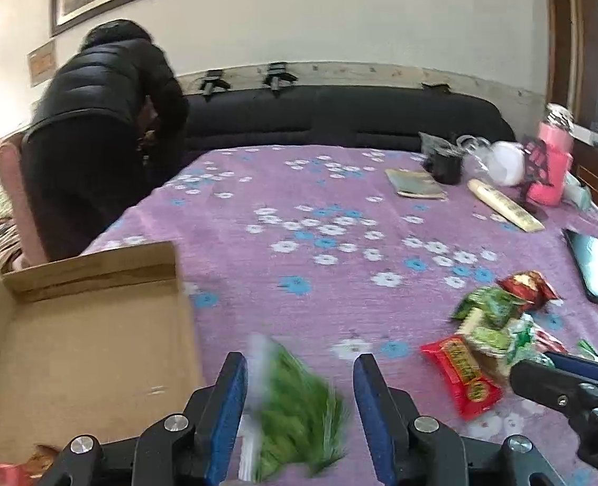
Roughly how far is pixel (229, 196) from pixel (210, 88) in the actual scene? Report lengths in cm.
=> roughly 131.3 cm
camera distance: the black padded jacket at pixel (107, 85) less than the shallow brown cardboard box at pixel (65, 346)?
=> no
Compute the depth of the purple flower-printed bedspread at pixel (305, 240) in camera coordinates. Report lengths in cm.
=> roughly 36.0 cm
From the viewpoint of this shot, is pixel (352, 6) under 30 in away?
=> no
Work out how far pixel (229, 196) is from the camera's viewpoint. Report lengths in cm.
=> roughly 47.6 cm
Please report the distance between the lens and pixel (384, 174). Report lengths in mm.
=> roughly 558 mm
